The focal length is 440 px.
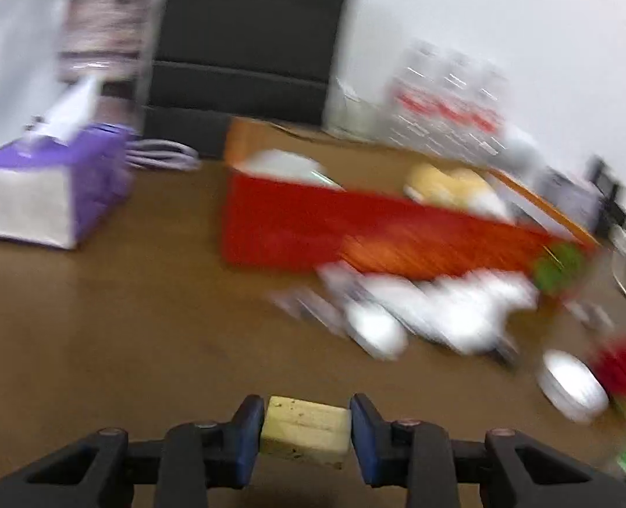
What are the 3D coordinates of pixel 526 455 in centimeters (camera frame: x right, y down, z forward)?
(4.8, 4.4, 8.1)

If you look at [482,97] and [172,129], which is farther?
[482,97]

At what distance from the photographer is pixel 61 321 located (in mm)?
220

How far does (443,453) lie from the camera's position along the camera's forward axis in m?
0.083

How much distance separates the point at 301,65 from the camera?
54.0 centimetres

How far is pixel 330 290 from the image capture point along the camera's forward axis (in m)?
0.302

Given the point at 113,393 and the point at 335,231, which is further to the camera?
the point at 335,231

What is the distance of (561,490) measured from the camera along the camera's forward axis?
0.060 metres

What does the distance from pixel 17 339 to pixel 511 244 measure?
1.161ft

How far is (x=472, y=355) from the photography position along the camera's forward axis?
0.878ft

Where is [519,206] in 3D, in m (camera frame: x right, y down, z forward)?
(0.242, -0.060, 0.470)

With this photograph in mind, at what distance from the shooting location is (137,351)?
213 millimetres

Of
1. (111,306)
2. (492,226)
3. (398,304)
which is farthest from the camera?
(492,226)

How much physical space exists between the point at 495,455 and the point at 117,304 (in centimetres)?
22.9

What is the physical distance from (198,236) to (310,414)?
240mm

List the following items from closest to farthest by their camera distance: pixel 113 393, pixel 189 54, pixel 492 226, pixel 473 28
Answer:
pixel 113 393, pixel 492 226, pixel 189 54, pixel 473 28

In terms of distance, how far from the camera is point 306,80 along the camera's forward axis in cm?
54.9

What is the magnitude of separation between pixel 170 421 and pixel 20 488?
126mm

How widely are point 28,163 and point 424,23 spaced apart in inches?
24.03

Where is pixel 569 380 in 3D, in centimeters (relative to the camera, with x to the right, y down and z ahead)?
(16.3, 7.6, 23.3)

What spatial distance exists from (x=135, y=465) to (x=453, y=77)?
2.310ft

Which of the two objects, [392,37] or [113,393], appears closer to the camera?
[113,393]

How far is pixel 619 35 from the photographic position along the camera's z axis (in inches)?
24.52
